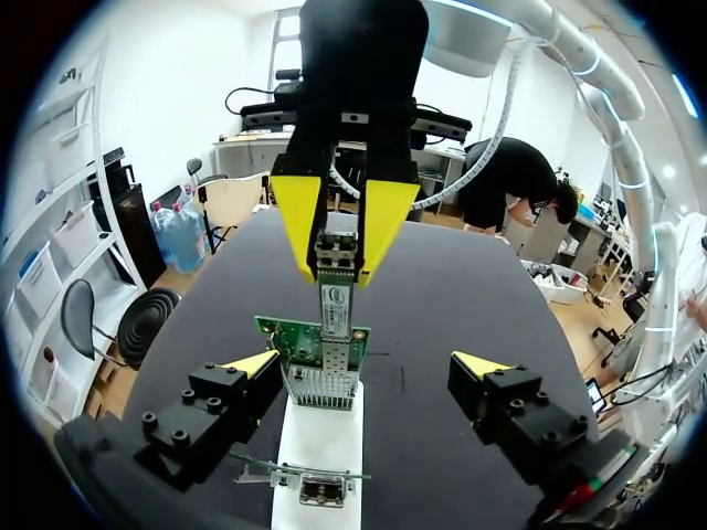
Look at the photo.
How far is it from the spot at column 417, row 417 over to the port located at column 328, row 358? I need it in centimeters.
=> About 15.9 centimeters
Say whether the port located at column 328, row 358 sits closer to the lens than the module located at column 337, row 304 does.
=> No
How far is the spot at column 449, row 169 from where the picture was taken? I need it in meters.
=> About 2.274 meters
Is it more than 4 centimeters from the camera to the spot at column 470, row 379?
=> Yes
